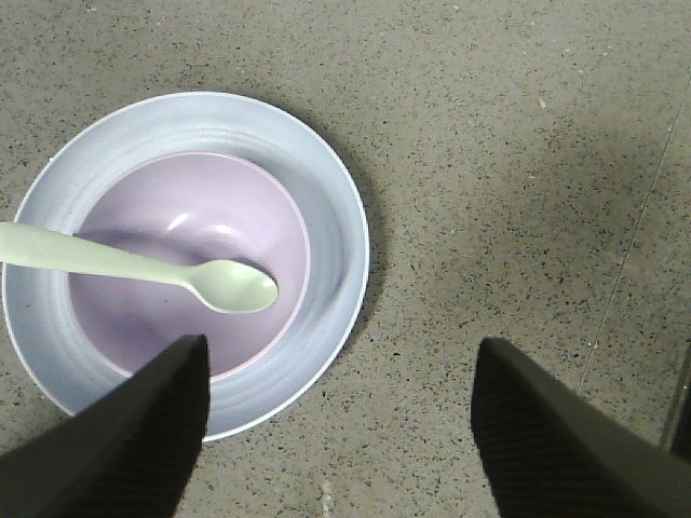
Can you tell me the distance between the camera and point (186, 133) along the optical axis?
0.376m

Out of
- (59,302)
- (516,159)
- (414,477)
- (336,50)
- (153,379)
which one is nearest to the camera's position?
(153,379)

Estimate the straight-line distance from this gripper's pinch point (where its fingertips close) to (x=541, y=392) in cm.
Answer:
4.4

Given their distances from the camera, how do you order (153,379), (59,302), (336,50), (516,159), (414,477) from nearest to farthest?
(153,379)
(414,477)
(59,302)
(516,159)
(336,50)

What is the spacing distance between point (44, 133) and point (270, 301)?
0.219 metres

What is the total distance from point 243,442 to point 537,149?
28.3cm

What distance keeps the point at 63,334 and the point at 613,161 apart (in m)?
0.387

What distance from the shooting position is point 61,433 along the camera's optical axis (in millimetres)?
77

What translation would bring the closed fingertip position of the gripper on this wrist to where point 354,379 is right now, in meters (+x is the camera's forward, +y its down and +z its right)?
(0.215, 0.057, 0.005)

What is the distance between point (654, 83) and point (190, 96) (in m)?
0.344

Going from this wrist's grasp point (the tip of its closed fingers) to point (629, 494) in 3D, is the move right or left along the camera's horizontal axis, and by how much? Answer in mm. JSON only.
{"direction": "right", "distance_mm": 33}

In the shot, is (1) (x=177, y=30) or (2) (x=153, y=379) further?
(1) (x=177, y=30)

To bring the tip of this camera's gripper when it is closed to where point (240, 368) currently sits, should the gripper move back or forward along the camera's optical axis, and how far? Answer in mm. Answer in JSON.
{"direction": "forward", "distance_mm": 162}

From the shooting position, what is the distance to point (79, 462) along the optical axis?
6.9 cm

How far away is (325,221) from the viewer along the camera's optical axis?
357mm

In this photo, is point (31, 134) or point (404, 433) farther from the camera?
point (31, 134)

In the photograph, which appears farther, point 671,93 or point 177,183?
point 671,93

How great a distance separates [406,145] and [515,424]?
313mm

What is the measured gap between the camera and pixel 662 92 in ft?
1.340

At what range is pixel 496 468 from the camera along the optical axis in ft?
0.349

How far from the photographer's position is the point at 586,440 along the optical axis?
3.06 inches

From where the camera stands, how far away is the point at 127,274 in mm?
300

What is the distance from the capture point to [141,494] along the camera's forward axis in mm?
81

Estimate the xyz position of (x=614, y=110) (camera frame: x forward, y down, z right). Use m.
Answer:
(0.402, -0.097, 0.199)

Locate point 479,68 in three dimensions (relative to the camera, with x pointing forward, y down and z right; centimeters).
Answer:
(41.6, -13.3, 10.3)

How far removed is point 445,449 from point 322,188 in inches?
7.15

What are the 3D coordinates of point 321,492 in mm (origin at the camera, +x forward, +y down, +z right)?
(314, 147, -15)
